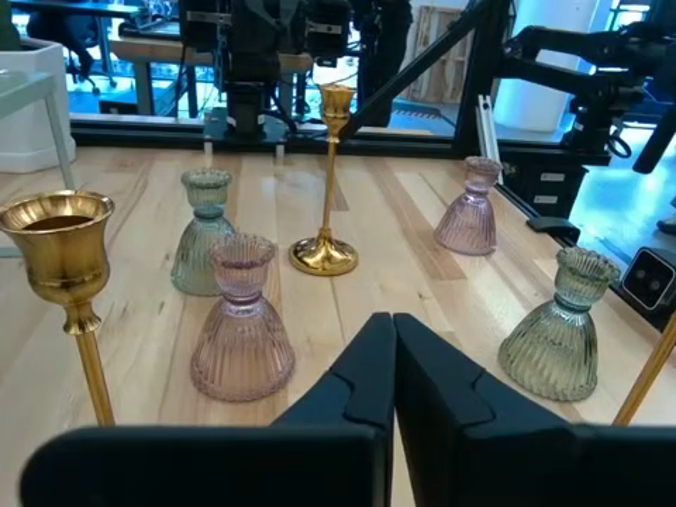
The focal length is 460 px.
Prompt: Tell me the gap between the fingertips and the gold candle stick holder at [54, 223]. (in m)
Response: 0.116 metres.

